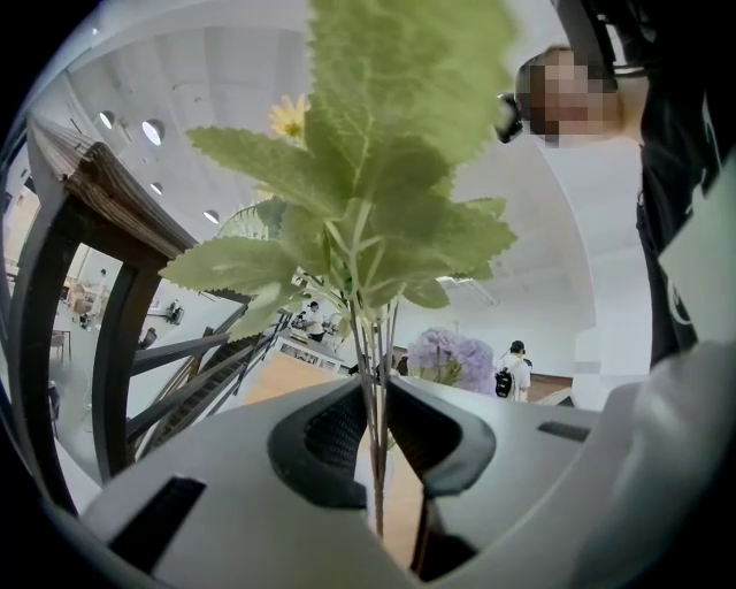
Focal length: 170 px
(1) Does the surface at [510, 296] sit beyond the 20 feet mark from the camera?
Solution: No.
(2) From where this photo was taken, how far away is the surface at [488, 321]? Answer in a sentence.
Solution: The surface at [488, 321] appears at a camera distance of 11.5 feet.
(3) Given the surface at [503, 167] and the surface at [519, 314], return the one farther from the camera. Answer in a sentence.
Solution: Comparing how far the surface at [503, 167] and the surface at [519, 314] are from the camera, the farther is the surface at [519, 314].
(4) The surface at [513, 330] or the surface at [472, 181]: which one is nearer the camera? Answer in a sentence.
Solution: Comparing the surface at [513, 330] and the surface at [472, 181], the smaller distance from the camera belongs to the surface at [472, 181].
